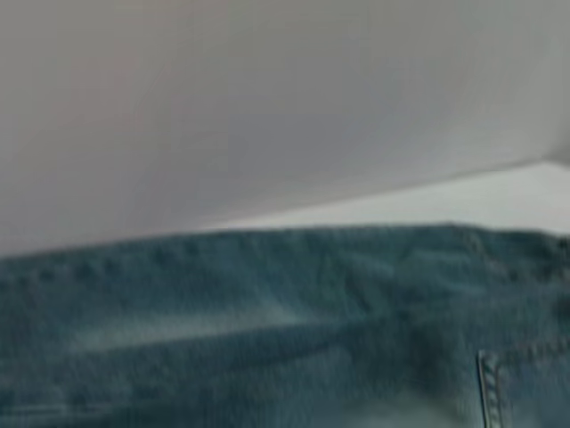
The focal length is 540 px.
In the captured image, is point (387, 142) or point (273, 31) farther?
point (387, 142)

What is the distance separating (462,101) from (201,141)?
23.0 cm

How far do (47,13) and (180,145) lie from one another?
0.329 ft

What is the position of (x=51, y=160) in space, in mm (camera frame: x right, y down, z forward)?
(-114, -28, 274)

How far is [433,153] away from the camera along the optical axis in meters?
0.463

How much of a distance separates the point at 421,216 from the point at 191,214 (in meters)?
0.204

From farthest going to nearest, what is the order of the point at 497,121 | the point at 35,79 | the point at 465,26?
the point at 497,121
the point at 465,26
the point at 35,79

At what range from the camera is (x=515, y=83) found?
46.2cm

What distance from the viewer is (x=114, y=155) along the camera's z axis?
11.50 inches

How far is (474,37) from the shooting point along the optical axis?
1.291 feet

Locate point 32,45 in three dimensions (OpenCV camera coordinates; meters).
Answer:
(-0.106, -0.074, 0.237)

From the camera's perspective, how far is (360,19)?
32.4 cm

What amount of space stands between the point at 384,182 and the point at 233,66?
0.196 metres

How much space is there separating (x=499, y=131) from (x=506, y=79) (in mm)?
61

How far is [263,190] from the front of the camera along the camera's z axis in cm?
37.4

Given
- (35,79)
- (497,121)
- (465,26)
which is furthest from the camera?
(497,121)

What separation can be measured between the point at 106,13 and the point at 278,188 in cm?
17.2

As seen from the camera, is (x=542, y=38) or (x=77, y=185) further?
(x=542, y=38)

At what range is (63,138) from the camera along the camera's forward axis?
0.271 metres

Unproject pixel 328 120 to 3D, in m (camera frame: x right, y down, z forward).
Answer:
(0.033, -0.064, 0.364)

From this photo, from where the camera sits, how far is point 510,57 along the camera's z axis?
43.5cm

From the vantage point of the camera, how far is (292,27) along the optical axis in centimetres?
30.2

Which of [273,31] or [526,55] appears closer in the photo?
[273,31]
